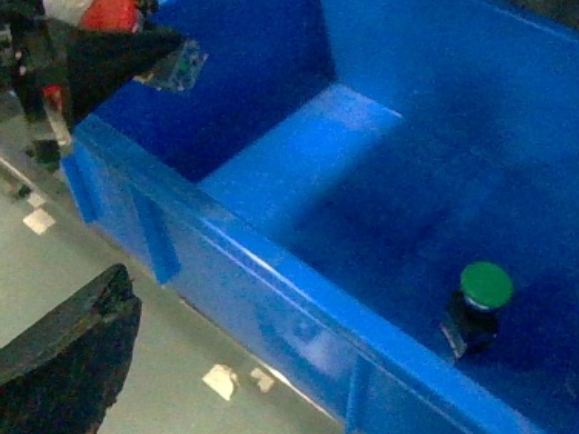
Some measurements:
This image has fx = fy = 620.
* **the green button at (x=482, y=296) horizontal side vs hand:** right
* **the red button at (x=111, y=8) left or right of hand:** left
* **the bin at (x=296, y=267) lateral offset:** left: 3.3 cm
* **end effector to the red button at (x=111, y=8) axial:** 26.6 cm
